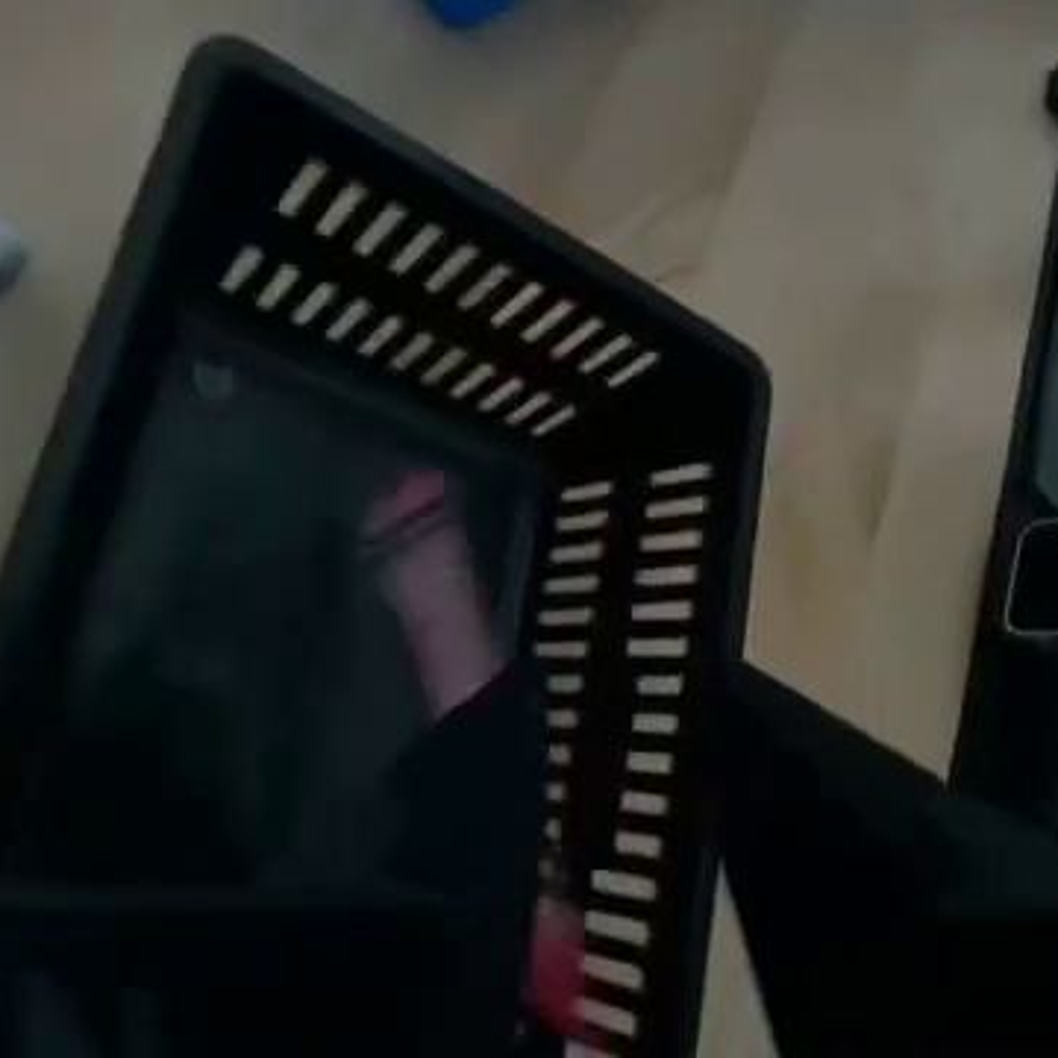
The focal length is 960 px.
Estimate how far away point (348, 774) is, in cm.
17.6
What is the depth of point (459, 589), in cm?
19.5
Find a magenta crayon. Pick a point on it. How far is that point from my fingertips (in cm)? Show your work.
Where the fingertips would meet: pixel (632, 704), depth ≈ 11.0 cm
Magenta crayon: pixel (430, 574), depth ≈ 19.1 cm
Ahead = object depth − fingertip depth = 19.1 − 11.0 = 8.1 cm
Right of the fingertips ≈ -3.3 cm
Down from the fingertips ≈ -1.2 cm
Straight-line distance = √(ahead² + right² + down²) = √(8.1² + (-3.3)² + (-1.2)²) = 8.8 cm
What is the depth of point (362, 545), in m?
0.185
